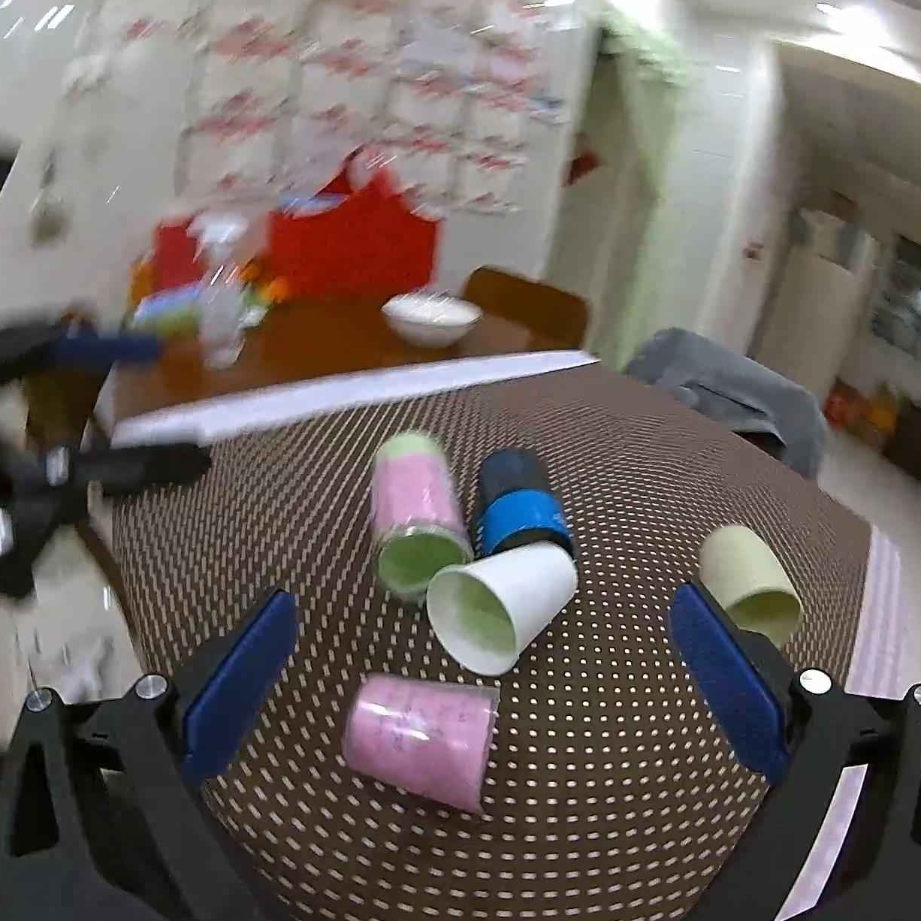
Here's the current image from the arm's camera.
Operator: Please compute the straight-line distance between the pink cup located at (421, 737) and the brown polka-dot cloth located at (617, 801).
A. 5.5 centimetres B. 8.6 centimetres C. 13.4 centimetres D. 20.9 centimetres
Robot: C.
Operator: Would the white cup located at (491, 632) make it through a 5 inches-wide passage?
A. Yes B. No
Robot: A.
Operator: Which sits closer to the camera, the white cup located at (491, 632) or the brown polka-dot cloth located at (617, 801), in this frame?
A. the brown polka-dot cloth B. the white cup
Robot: A.
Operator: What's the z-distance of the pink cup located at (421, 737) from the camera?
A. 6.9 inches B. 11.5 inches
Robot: A.
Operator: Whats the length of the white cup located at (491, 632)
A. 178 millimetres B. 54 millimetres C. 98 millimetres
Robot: C.
